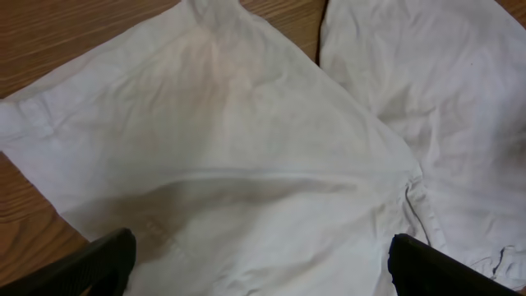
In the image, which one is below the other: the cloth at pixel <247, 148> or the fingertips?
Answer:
the fingertips
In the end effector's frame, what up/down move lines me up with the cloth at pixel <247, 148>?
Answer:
down 5.4cm
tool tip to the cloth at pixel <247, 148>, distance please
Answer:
19.6cm
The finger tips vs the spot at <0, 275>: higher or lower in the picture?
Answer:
higher
